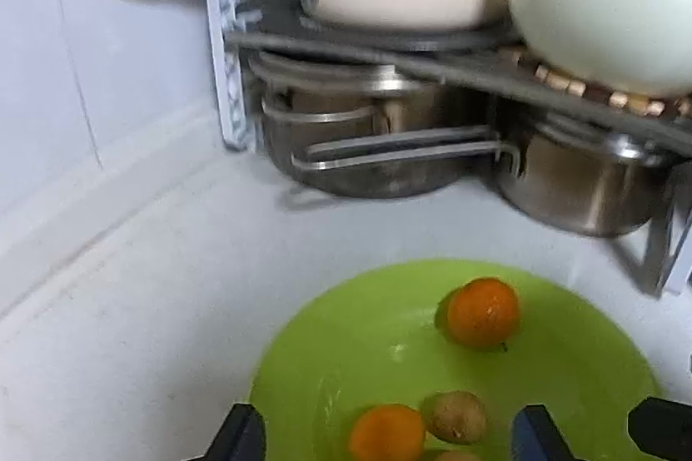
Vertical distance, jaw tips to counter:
116 mm
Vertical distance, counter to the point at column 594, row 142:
85 mm
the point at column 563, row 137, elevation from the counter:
82 mm
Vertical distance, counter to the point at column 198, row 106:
55 mm
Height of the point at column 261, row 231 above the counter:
0 mm
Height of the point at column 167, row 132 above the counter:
49 mm
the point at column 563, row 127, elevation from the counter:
87 mm
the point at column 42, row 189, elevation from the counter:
59 mm
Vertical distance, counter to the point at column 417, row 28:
139 mm
